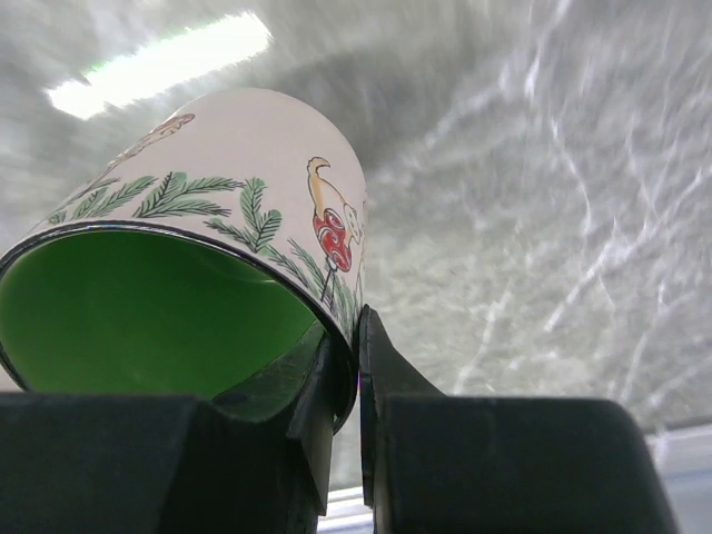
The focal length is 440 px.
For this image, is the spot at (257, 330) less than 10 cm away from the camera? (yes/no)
no
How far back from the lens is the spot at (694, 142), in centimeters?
Somewhere near 26.4 cm.
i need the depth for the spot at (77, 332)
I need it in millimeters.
Around 140 mm.
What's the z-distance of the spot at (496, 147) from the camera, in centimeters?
Roughly 26.8 cm from the viewpoint.
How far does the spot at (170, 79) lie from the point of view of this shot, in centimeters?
I'd estimate 25.3 cm.
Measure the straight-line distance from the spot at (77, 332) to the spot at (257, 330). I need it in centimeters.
Around 6.6 cm, point to point.
